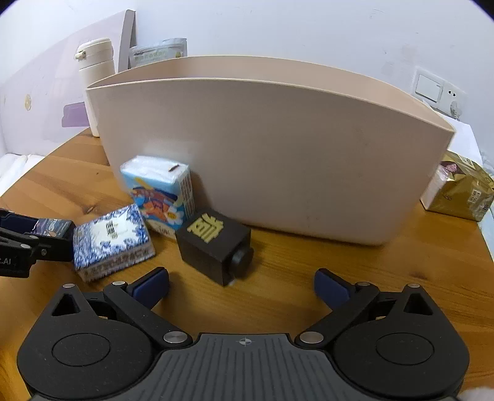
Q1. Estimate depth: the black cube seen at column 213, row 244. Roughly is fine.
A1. Approx. 14 cm

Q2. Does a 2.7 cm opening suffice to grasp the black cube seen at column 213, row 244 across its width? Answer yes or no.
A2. No

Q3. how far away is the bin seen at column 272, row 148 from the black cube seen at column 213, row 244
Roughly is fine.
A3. Approx. 7 cm

